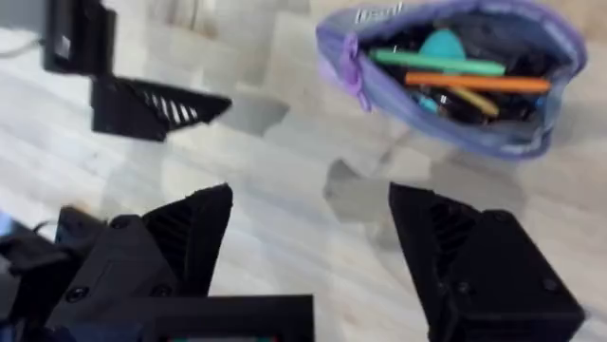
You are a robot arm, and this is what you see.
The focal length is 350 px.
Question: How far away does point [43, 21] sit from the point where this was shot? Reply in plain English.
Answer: Point [43, 21] lies at roughly 22.4 centimeters from the camera.

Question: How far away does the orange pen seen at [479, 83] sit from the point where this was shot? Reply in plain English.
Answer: The orange pen seen at [479, 83] lies at roughly 29.0 centimeters from the camera.

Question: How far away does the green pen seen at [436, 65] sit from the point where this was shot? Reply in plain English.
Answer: The green pen seen at [436, 65] lies at roughly 29.7 centimeters from the camera.

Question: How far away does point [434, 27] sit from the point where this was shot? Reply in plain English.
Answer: Point [434, 27] lies at roughly 30.1 centimeters from the camera.

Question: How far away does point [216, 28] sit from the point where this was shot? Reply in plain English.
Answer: Point [216, 28] lies at roughly 41.3 centimeters from the camera.

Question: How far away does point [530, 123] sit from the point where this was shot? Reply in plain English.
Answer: Point [530, 123] lies at roughly 29.2 centimeters from the camera.

